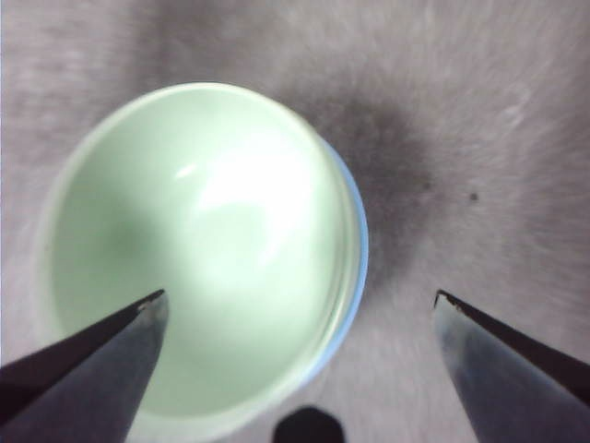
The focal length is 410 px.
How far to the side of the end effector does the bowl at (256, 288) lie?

That's 2.3 centimetres to the left.

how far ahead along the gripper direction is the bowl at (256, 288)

Around 7.0 centimetres to go.

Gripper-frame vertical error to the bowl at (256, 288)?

Move the gripper 3.1 centimetres down.

